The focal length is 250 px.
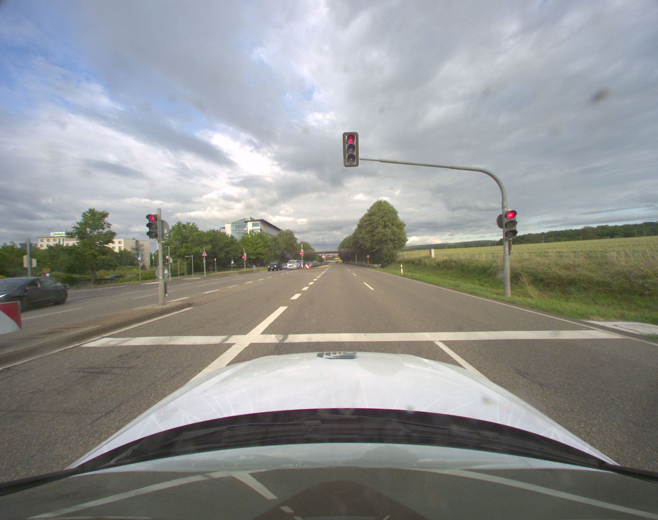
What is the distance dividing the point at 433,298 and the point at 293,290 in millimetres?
6754

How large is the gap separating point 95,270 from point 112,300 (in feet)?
139

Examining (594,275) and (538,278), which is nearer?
(594,275)

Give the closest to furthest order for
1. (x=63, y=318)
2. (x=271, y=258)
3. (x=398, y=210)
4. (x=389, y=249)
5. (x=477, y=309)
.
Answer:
(x=477, y=309), (x=63, y=318), (x=389, y=249), (x=398, y=210), (x=271, y=258)

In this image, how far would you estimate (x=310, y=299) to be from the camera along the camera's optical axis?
9798mm

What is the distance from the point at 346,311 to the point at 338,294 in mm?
3695

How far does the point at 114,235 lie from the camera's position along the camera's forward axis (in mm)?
45158

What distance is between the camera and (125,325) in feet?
19.9

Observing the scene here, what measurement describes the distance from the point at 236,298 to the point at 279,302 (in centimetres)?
259

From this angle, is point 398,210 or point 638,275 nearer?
point 638,275

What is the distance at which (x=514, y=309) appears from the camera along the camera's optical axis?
23.6 ft

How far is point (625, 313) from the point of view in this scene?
253 inches

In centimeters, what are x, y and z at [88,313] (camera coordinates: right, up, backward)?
(-843, -189, -849)

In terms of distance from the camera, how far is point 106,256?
146 ft

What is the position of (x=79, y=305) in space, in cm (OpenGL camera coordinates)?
(-1157, -213, -1123)

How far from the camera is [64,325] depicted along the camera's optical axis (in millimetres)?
6711

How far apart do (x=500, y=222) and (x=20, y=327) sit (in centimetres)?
1418

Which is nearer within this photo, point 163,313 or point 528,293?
point 163,313

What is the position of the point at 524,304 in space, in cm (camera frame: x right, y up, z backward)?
(602, -143, -779)

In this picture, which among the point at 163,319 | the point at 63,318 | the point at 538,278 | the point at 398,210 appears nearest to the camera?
the point at 163,319

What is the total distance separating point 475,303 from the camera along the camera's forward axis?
27.1 ft

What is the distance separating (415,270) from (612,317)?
80.5 feet

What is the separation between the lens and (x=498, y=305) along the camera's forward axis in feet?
25.4
